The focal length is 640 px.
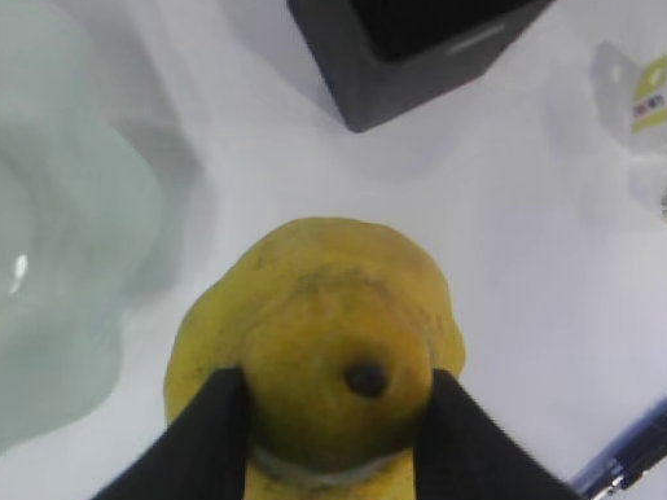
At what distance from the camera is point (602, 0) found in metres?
0.31

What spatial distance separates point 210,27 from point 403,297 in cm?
21.9

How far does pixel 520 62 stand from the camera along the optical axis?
0.31 meters

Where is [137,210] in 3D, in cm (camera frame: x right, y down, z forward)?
(-7.6, -1.5, 24.7)

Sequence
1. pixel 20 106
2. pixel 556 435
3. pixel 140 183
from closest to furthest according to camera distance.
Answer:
pixel 140 183
pixel 20 106
pixel 556 435

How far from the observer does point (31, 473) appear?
0.938ft

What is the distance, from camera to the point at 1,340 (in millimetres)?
284

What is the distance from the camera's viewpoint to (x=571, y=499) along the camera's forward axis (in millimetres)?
78

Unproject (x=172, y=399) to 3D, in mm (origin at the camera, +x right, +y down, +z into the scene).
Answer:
(-34, 31, 133)

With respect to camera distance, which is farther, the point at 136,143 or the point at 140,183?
the point at 136,143

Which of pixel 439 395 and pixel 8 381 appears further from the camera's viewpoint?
pixel 8 381

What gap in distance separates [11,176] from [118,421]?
0.396 feet

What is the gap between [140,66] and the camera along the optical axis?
0.29 meters

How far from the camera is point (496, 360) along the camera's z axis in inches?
11.98

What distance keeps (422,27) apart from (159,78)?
144 millimetres

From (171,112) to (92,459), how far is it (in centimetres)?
16.3

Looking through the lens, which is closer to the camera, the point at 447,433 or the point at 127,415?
the point at 447,433

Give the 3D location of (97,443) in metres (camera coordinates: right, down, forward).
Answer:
(-0.107, 0.088, 0.289)

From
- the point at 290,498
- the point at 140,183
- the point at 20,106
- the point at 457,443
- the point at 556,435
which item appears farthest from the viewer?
the point at 556,435

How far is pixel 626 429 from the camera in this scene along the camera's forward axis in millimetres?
309

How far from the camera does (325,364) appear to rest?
9.9 centimetres

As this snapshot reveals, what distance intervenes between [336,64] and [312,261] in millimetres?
153

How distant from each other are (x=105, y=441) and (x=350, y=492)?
0.657 ft
